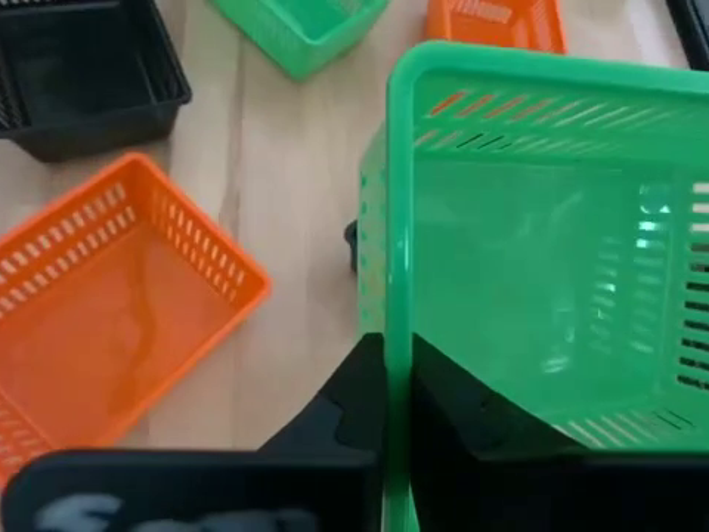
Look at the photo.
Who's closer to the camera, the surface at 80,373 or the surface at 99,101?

the surface at 80,373

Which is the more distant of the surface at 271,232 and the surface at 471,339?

the surface at 271,232

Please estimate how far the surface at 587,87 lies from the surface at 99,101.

0.33 m

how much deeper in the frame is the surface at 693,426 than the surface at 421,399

0.08 m

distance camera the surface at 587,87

0.10 m

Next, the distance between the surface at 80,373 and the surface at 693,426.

0.29 m

